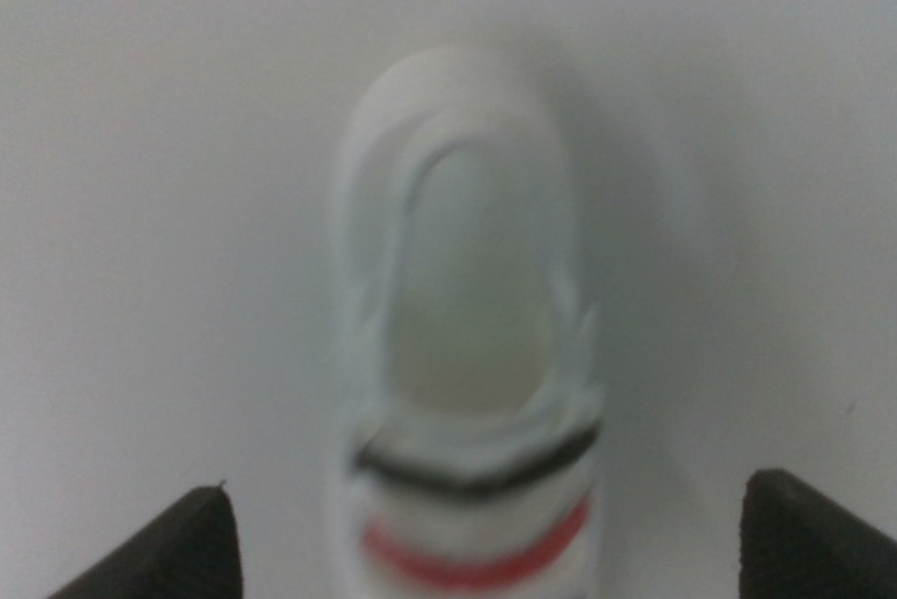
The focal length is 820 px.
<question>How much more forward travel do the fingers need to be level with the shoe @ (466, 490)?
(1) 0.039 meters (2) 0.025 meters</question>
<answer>(1) 0.039 meters</answer>
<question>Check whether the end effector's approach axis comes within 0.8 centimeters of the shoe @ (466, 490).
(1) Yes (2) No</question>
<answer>(2) No</answer>
